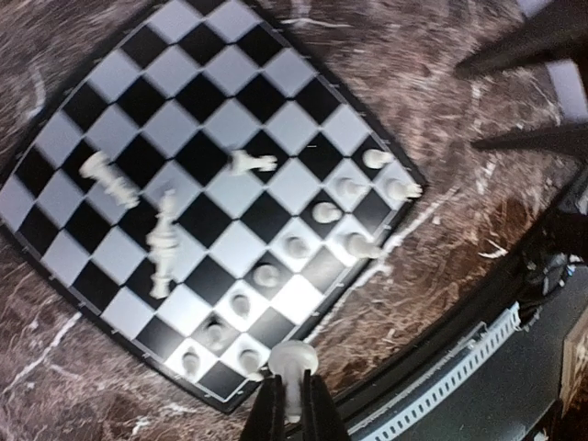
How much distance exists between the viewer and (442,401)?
0.328m

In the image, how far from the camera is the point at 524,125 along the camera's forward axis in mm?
326

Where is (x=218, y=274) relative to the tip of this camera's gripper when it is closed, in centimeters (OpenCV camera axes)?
(-5.3, -1.5, 13.6)

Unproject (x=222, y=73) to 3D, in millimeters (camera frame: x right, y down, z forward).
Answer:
(-47, -110, 214)

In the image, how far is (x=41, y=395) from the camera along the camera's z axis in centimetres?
21.0

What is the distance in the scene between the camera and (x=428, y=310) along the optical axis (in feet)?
1.000

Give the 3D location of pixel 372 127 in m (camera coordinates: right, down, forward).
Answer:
(0.072, -0.079, 0.249)

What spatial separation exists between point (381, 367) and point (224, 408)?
6.48 inches

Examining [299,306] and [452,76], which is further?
[452,76]

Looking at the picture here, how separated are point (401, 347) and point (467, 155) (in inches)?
8.57

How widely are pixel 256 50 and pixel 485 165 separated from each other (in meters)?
0.276

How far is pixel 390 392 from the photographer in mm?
304

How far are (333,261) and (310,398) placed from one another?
177mm

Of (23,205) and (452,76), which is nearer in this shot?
(23,205)

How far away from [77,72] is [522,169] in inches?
19.31

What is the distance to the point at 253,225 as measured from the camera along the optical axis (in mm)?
231

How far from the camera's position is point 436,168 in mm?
289

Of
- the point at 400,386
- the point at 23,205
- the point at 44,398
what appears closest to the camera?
the point at 23,205

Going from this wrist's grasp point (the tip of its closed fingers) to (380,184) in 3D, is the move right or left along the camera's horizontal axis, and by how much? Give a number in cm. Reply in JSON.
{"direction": "right", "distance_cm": 7.7}

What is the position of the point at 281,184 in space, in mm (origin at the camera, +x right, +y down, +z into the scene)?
(-3, -28, 233)

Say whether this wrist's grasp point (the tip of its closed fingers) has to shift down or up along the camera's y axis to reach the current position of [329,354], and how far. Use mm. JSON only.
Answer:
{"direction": "down", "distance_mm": 71}

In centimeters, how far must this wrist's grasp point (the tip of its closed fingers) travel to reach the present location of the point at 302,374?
0.6

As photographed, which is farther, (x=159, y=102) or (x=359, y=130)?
(x=359, y=130)

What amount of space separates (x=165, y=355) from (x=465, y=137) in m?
0.359

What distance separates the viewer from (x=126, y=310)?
0.698 feet

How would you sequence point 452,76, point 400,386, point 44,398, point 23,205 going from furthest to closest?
point 400,386
point 452,76
point 44,398
point 23,205

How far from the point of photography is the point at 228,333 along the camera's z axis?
234mm
